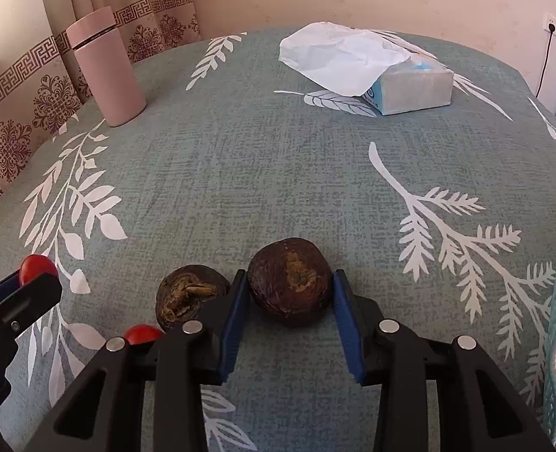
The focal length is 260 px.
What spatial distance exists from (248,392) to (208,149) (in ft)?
0.585

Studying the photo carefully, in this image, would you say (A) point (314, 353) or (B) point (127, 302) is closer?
(A) point (314, 353)

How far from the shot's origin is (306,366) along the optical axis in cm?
10.7

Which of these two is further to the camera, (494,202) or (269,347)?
(494,202)

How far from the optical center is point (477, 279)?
11.2 cm

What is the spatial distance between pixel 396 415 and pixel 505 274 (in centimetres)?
12.4

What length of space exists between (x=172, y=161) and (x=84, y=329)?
0.150m

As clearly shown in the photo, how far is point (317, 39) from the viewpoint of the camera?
7.85 inches

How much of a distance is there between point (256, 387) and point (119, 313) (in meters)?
0.092

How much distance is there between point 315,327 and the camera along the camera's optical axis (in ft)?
0.384

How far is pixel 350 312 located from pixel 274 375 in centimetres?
5.0

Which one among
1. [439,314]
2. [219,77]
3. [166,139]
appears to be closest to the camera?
[439,314]

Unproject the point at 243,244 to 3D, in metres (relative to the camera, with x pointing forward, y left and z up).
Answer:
(0.150, 0.020, -0.011)

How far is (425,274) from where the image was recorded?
0.398 feet

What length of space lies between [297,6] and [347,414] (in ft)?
3.375

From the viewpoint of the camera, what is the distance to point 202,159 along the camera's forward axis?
200 mm

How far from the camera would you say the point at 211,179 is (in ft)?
0.608

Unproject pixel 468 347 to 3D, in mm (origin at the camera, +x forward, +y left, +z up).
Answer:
(61, -60, -40)

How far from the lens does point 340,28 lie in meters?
0.201

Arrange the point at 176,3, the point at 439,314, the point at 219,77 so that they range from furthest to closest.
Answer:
the point at 176,3 → the point at 219,77 → the point at 439,314

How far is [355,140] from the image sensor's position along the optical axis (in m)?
0.187

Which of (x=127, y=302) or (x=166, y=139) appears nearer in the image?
(x=127, y=302)

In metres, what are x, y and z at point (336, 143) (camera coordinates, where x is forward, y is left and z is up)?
(0.188, -0.044, 0.062)
